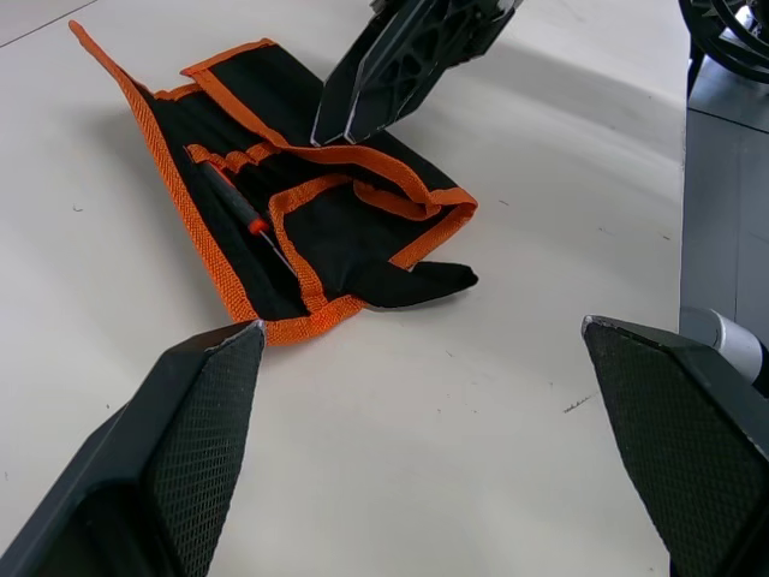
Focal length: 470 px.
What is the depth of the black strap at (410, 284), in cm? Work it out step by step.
Physical size ≈ 6.1 cm
Edge pixels: (346, 284), (475, 284)
Size in the image = 475 − 346 = 129 px
Depth = focal length × physical size / size in the image = 470 × 6.1 / 129 = 22.2 cm
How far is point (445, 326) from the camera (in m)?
0.210
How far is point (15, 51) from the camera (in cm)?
26.6
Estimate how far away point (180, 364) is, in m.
0.071
